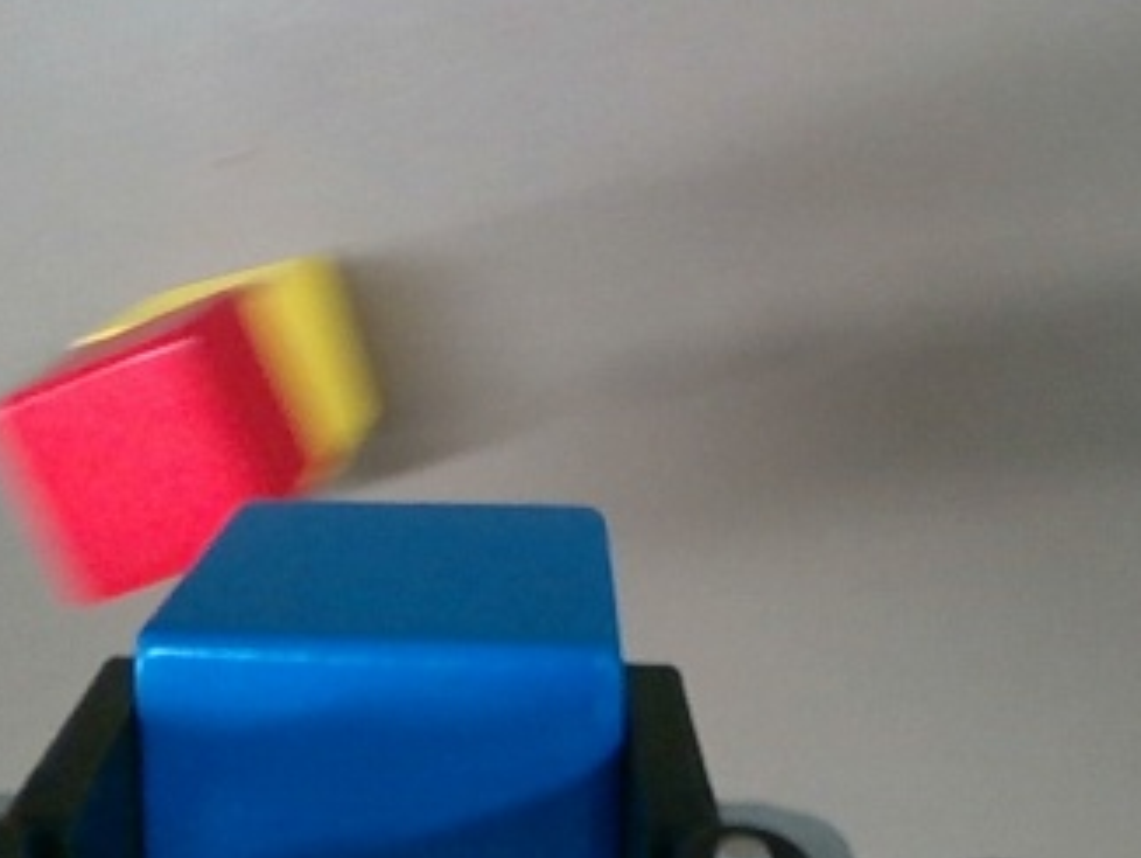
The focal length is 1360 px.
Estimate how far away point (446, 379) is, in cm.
37.7
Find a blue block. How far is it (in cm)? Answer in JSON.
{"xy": [383, 688], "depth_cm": 13.6}
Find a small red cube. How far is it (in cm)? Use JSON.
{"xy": [134, 450], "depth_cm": 28.0}
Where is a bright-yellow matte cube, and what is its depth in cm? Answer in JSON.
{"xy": [295, 295], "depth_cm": 35.3}
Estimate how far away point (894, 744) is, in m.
0.38
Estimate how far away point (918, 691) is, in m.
0.38
